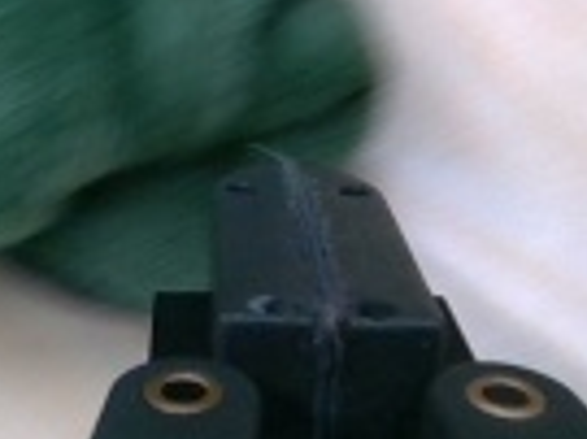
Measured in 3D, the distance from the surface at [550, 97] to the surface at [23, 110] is 4.2in.
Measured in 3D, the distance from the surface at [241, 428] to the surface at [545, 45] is 5.1in.
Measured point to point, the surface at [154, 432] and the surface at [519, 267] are 4.0in apart.
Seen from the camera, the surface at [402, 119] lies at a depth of 6.7in.
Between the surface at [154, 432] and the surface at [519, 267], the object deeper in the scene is the surface at [519, 267].
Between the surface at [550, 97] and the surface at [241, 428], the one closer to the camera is the surface at [241, 428].
